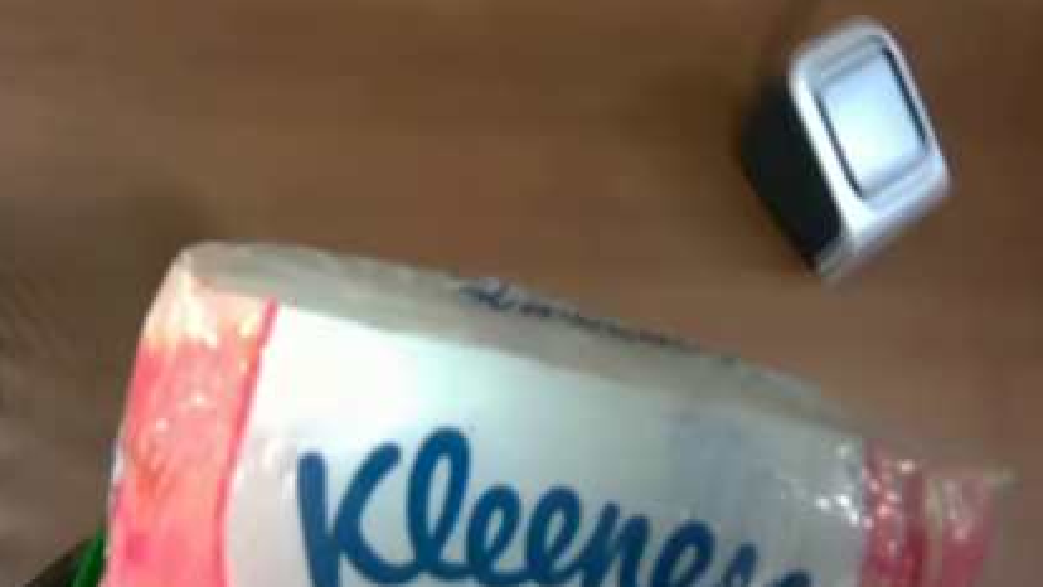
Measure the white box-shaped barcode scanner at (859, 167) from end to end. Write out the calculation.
Actual span ≈ 11.9 cm
Endpoints: (791, 64), (900, 228)
Span in the image = √((900 − 791)² + (228 − 64)²) = 197 px
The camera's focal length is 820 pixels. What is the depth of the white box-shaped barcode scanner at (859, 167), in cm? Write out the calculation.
Distance = focal length × actual span / span in the image = 820 × 11.9 / 197 = 49.5 cm
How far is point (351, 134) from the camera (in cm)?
49.9
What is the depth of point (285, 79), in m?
0.50
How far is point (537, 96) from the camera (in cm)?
53.1
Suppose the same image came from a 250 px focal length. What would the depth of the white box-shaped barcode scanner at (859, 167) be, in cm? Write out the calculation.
Distance = focal length × actual span / span in the image = 250 × 11.9 / 197 = 15.1 cm
